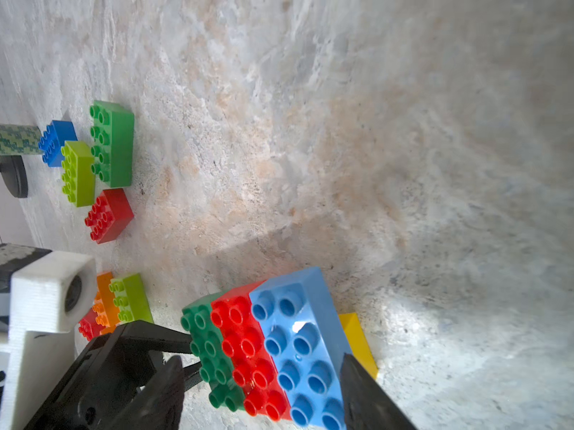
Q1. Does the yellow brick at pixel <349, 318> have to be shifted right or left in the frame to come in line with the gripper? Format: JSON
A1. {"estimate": "left"}

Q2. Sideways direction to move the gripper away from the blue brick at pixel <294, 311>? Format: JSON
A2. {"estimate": "left"}

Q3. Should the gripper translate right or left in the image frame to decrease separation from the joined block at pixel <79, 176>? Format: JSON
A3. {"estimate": "left"}

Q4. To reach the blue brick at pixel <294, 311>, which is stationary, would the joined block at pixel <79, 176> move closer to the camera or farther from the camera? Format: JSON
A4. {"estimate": "closer"}

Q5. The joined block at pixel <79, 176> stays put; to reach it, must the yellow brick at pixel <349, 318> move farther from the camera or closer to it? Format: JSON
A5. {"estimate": "farther"}

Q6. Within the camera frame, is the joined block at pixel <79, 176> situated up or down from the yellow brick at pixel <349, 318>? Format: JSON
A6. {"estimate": "up"}

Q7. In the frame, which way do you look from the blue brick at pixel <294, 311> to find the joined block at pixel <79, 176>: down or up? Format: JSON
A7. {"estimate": "up"}

